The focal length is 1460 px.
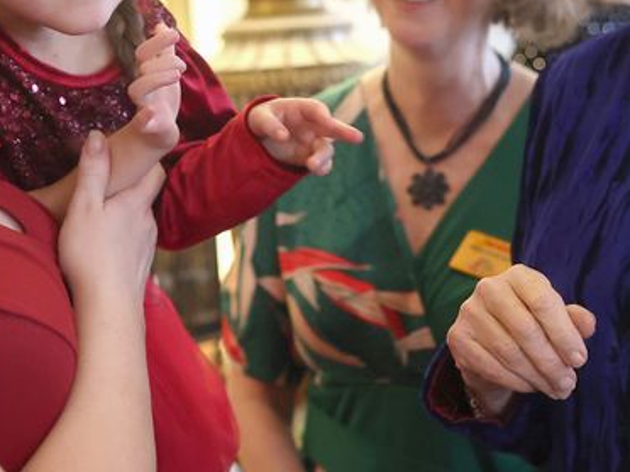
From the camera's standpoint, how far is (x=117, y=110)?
148 cm

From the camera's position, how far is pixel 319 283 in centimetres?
199

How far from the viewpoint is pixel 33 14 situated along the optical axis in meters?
1.39

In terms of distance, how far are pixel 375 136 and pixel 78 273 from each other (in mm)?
970

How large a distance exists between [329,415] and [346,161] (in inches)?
14.0

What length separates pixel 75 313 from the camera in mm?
1129

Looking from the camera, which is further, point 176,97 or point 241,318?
point 241,318

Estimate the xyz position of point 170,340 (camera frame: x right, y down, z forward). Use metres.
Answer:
(-0.14, 0.10, 1.37)

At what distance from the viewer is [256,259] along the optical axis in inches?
81.7

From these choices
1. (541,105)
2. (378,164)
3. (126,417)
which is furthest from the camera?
(378,164)

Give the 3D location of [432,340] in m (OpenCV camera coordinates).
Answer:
(0.15, 0.14, 1.92)

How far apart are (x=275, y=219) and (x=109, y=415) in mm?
1012

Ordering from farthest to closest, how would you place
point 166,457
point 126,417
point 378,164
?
point 378,164 → point 166,457 → point 126,417

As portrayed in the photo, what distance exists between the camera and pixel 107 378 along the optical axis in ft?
3.54

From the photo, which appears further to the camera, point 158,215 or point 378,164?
point 378,164

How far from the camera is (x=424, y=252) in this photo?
1.94 m

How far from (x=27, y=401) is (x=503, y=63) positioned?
124cm

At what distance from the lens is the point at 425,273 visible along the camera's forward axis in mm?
1935

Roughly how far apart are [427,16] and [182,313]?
958 mm

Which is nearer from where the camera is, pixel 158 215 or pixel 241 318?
pixel 158 215

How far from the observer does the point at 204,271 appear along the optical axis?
2.76 m

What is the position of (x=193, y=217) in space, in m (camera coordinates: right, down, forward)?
(-0.12, -0.02, 1.44)

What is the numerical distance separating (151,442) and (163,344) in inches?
10.6
